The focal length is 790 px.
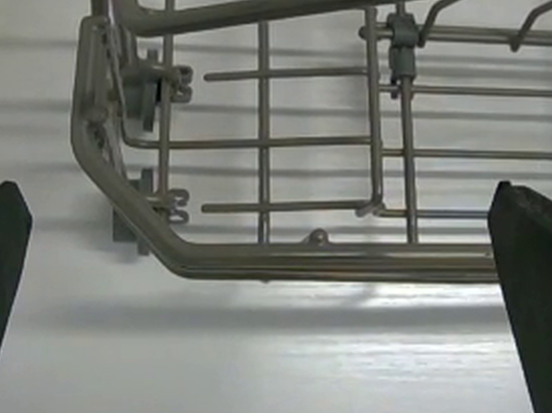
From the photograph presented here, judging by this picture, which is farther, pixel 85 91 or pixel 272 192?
pixel 272 192

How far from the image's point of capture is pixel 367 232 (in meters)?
0.349

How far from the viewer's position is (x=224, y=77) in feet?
1.162

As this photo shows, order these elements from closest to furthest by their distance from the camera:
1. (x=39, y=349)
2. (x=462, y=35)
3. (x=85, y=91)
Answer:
(x=85, y=91)
(x=39, y=349)
(x=462, y=35)

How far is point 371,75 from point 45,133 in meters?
0.145

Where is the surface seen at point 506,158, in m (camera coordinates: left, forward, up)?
(-0.107, 0.363, 0.023)

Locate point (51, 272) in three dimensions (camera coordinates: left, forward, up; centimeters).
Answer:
(9.3, 33.4, -2.7)

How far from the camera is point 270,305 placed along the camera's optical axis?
0.342 metres

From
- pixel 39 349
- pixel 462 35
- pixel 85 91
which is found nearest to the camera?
pixel 85 91

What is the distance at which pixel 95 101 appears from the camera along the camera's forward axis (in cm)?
20.4

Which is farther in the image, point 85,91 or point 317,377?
point 317,377

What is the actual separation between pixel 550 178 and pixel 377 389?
0.409ft

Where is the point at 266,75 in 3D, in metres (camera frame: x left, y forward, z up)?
(0.004, 0.357, 0.060)

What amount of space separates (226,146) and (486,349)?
0.143m

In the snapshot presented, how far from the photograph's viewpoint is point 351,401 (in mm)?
338

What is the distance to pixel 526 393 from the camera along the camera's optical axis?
0.346 meters

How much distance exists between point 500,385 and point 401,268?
0.161 metres

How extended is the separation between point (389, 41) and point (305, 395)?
0.160 m

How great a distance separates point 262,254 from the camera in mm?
208

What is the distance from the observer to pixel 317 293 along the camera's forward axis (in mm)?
345

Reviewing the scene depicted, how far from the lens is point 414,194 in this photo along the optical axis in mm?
343

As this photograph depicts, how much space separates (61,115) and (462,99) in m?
0.183
